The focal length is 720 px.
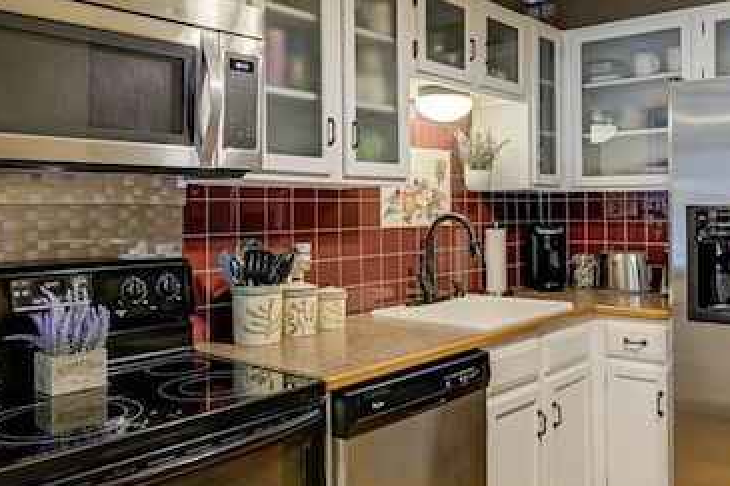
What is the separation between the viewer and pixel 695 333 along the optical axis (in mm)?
2314

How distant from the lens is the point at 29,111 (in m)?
1.57

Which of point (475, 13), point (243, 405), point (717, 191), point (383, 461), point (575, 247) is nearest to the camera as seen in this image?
point (243, 405)

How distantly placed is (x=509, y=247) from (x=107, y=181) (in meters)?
2.01

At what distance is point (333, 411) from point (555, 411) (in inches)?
43.7

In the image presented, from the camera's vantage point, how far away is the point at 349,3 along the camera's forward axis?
2298mm

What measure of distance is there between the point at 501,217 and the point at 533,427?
1301mm

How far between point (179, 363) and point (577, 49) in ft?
7.62

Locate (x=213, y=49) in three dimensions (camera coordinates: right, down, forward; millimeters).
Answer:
(-365, -477, 1831)

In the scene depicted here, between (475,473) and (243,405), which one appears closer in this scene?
(243,405)

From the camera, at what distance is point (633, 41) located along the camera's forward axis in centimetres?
311

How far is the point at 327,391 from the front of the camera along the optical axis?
5.75ft

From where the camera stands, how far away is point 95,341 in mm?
1729

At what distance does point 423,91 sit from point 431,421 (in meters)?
1.45

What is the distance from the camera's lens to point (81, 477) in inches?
51.2

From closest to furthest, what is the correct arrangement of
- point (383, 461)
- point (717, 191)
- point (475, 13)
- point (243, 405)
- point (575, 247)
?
point (243, 405) → point (383, 461) → point (717, 191) → point (475, 13) → point (575, 247)

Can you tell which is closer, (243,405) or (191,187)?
(243,405)

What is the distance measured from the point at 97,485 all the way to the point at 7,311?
2.10 ft

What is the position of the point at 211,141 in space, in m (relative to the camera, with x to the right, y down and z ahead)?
(-0.37, -0.25, 1.83)

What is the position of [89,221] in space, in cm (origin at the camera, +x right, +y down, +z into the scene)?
(-71, -6, 202)

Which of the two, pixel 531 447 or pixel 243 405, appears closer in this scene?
pixel 243 405

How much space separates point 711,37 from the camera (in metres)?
2.83

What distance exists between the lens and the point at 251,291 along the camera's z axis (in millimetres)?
2180
